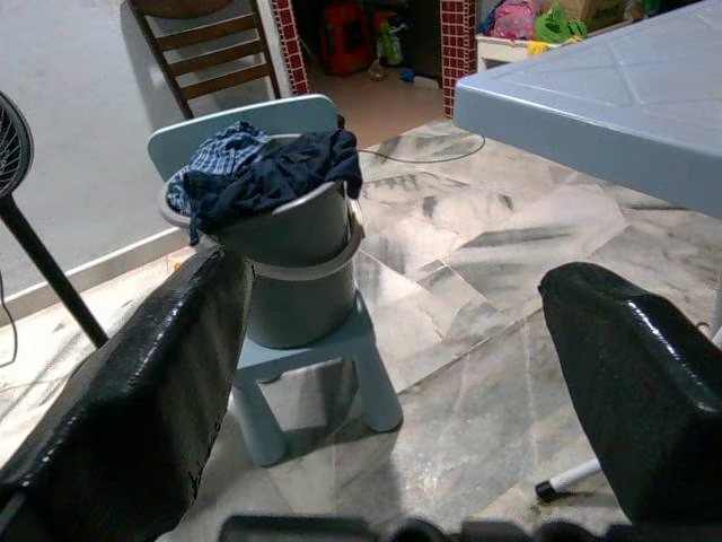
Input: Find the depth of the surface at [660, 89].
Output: Depth: 0.38 m.
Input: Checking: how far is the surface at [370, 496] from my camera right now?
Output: The surface at [370, 496] sits about 0.90 m away.
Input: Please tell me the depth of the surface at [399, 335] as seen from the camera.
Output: The depth is 1.23 m.
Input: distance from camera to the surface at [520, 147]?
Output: It's about 0.42 m away.
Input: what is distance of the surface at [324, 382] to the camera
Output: 1.14 m from the camera.
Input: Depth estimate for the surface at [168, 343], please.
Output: About 0.06 m.
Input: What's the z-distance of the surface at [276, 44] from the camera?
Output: That's 1.65 m.
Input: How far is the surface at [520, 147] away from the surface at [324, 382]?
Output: My estimate is 0.86 m.
